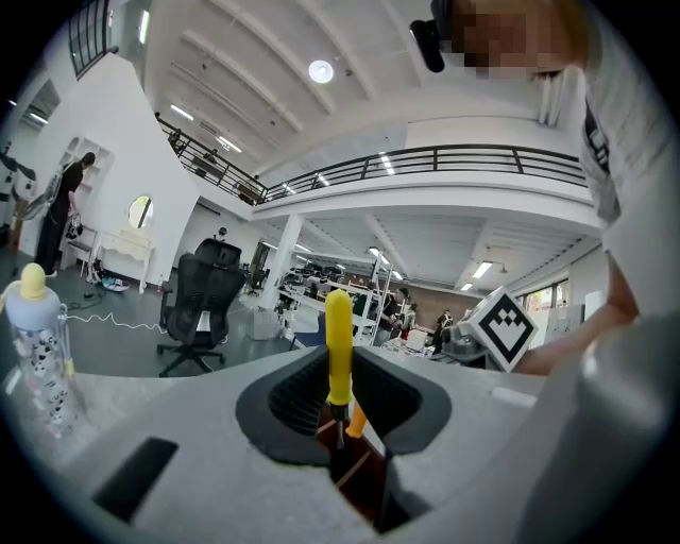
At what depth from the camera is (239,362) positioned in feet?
4.775

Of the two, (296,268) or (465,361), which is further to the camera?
(296,268)

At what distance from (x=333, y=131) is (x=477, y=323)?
18.669 feet

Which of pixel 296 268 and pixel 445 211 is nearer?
pixel 445 211

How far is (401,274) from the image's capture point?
593.8 cm

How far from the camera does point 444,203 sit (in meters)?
1.733

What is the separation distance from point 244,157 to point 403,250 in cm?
768.6

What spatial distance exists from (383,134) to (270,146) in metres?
4.666

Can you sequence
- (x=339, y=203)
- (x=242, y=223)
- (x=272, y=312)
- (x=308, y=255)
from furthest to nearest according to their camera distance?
(x=242, y=223)
(x=308, y=255)
(x=339, y=203)
(x=272, y=312)

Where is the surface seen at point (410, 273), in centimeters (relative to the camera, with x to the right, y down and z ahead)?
(275.8, 22.0, 605.0)

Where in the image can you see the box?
(360, 480)

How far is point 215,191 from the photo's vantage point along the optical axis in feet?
12.021

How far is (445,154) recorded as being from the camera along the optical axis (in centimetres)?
210.1

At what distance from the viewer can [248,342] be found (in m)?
1.995

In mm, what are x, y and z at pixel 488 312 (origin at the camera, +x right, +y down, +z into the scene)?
(142, 43, 120)

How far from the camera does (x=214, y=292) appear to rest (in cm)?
101.9

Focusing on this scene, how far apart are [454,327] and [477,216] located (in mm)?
2306

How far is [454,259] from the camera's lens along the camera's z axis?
12.642 feet
